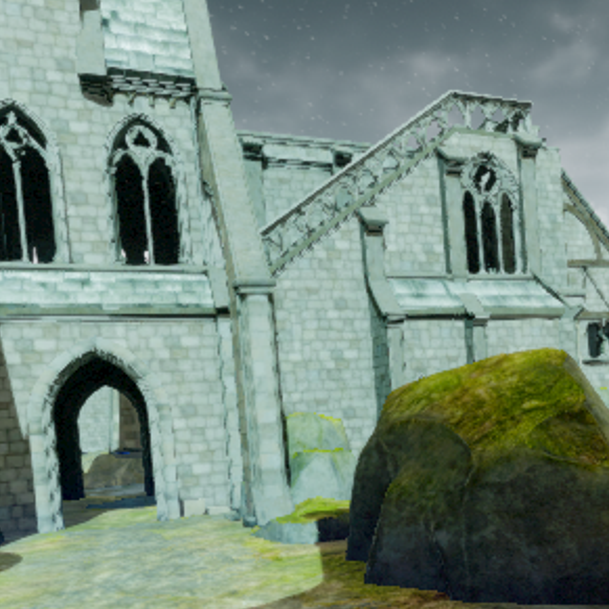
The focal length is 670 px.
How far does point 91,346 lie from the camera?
63.8ft

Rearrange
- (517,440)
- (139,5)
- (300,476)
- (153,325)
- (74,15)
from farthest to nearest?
(139,5), (74,15), (153,325), (300,476), (517,440)

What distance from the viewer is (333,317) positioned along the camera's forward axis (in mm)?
22827

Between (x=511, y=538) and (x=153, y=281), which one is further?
(x=153, y=281)

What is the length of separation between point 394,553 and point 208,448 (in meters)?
11.6

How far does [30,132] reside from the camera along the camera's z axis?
2343 centimetres

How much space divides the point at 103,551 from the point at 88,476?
25926mm

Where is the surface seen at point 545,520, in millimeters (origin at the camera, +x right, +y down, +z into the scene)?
(2953, 2633, 7570)

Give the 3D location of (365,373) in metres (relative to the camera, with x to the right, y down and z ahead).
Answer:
(2.12, 2.42, 22.73)

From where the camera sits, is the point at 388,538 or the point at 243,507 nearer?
the point at 388,538

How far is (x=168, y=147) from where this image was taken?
21.9 metres

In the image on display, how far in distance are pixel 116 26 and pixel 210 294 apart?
820cm

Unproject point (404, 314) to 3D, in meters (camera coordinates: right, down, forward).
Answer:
(3.27, 0.41, 21.43)

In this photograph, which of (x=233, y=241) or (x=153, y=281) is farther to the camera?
(x=153, y=281)

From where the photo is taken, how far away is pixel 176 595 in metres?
9.56

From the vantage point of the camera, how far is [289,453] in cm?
1748

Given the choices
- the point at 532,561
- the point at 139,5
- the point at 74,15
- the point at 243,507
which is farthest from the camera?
the point at 139,5

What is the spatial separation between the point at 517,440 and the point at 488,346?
15.0 meters

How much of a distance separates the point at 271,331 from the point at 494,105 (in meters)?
14.5

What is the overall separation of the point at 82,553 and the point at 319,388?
983 cm

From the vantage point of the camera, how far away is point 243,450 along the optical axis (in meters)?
17.2

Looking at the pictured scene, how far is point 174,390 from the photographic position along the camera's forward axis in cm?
1980

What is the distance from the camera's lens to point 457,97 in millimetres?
25391
